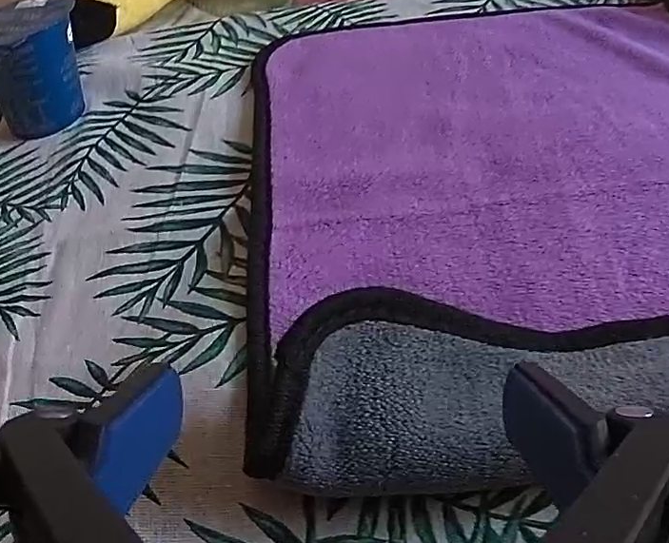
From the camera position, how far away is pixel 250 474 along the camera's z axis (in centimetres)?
19.8

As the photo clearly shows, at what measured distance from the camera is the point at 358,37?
41.8 centimetres

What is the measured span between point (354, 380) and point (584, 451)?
102 mm

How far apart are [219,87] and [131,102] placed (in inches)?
2.08

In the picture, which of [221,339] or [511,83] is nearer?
[221,339]

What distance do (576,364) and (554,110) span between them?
0.169 meters

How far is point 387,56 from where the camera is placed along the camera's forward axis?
396 mm

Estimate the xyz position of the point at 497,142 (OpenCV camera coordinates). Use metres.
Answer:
(0.077, -0.061, 0.327)

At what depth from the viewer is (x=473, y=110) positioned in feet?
1.143

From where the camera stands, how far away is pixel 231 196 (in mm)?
321

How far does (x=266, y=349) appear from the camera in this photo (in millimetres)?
249

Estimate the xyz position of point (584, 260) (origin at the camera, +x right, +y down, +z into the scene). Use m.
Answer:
(0.098, -0.003, 0.267)

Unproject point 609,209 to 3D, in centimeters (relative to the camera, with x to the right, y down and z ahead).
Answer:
(11.7, -2.5, 28.7)

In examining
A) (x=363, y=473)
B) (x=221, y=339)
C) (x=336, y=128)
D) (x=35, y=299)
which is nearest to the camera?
(x=363, y=473)

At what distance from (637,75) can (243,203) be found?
0.756ft

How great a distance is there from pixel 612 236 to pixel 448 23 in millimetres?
211

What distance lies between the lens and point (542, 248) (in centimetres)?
27.5

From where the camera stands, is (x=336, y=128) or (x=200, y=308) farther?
(x=336, y=128)

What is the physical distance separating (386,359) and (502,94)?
20.7 centimetres

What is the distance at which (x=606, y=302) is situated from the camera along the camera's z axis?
0.250m

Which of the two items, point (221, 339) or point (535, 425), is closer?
point (535, 425)

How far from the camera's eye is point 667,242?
269mm

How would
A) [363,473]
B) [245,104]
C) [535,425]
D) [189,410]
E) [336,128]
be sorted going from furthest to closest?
1. [245,104]
2. [336,128]
3. [189,410]
4. [363,473]
5. [535,425]
